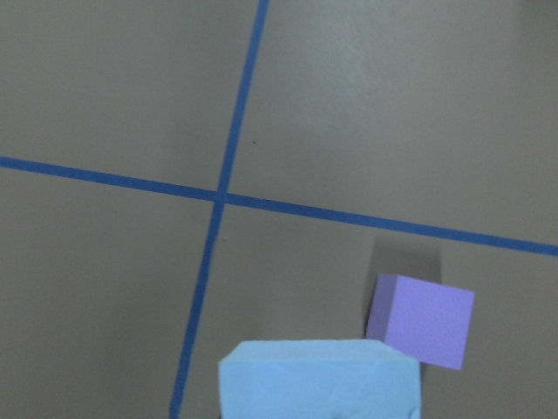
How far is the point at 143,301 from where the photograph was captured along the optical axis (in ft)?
1.173

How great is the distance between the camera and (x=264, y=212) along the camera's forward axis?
0.370 meters

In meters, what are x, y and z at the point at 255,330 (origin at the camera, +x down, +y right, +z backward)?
(0.108, -0.021, -0.356)

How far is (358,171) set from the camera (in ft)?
1.234

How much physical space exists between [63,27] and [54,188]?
0.510 feet

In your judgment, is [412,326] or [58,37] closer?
[412,326]

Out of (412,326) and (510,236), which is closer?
(412,326)

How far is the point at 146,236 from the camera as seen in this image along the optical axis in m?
0.364

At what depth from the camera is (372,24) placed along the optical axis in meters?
0.392

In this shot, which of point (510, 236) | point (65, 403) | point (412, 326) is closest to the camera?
point (412, 326)

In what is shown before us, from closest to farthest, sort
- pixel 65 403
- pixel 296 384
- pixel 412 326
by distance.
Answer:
pixel 296 384 < pixel 412 326 < pixel 65 403

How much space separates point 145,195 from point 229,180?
0.078 metres

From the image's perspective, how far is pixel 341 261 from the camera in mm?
365

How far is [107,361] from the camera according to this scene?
1.152ft

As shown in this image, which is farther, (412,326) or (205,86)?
(205,86)

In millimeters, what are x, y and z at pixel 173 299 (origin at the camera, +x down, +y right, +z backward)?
(82, -94, -358)

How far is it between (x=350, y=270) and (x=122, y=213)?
21.3cm

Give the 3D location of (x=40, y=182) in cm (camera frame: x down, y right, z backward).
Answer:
(-2.3, -21.9, -36.8)

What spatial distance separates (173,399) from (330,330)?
149mm

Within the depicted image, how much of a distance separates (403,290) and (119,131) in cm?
28.6

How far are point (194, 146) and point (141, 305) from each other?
0.151 meters

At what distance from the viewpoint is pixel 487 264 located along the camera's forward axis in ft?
1.204

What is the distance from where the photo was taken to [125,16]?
0.385m
